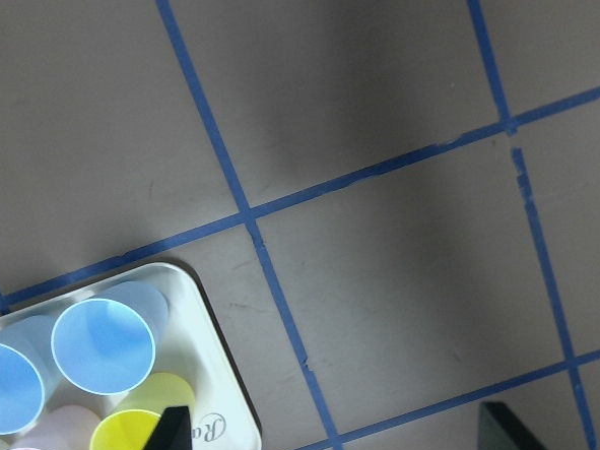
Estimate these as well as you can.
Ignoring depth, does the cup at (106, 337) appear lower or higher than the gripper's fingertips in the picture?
The cup at (106, 337) is higher in the picture.
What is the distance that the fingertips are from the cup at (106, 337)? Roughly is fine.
Around 31 centimetres, I'd say.
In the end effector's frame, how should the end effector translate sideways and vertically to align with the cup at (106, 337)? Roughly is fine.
Shift 18 centimetres left and 5 centimetres down.
